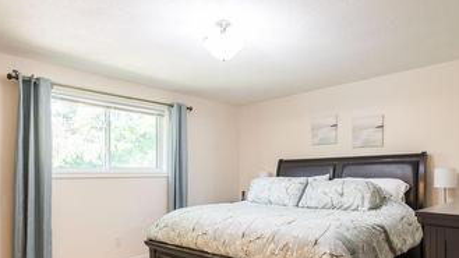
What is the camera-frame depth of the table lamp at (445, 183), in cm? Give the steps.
Edges: (445, 166), (445, 203)
Actual size across the line of sight ≈ 37.4 cm
Apparent size = 203 - 166 = 37 px
Focal length ≈ 340 px
Distance from the camera = focal length × actual size / apparent size = 340 × 37.4 / 37 = 343.7 cm
